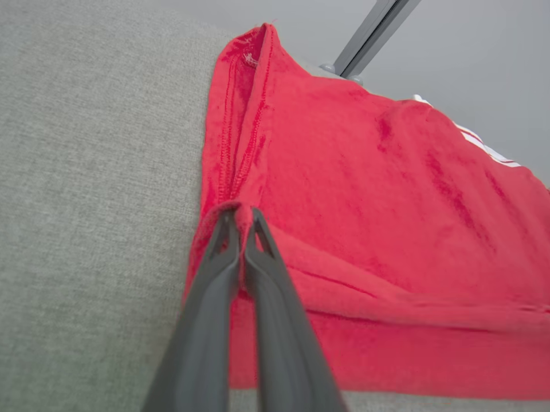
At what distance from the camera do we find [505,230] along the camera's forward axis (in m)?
0.254

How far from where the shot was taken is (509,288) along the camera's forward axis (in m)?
0.214

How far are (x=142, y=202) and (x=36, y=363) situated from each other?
0.073 meters

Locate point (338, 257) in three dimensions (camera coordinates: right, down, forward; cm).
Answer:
(3.6, 2.9, 16.4)

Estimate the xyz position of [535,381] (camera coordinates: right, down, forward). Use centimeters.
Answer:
(16.3, 11.0, 18.3)

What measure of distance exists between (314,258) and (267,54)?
0.161 m

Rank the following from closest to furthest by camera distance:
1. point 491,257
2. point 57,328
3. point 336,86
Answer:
point 57,328 → point 491,257 → point 336,86

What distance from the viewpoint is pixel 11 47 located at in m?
0.143

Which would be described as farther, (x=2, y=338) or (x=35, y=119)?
(x=35, y=119)

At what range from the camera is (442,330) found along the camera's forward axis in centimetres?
17.1

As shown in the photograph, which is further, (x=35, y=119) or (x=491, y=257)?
(x=491, y=257)

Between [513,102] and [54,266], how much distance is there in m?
0.841

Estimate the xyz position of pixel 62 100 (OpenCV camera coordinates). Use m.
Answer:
(-0.116, -0.058, 0.140)

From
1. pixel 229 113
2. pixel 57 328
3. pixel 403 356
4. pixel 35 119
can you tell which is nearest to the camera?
pixel 57 328

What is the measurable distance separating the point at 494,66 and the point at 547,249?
475 millimetres

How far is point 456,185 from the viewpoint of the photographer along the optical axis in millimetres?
253

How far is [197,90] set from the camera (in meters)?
0.187

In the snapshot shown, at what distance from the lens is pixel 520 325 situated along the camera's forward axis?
189mm

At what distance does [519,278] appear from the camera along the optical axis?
0.731ft

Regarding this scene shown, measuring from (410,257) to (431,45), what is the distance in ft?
1.744

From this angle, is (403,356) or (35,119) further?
(403,356)

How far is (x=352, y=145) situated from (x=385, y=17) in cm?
42.5

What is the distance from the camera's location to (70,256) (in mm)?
107
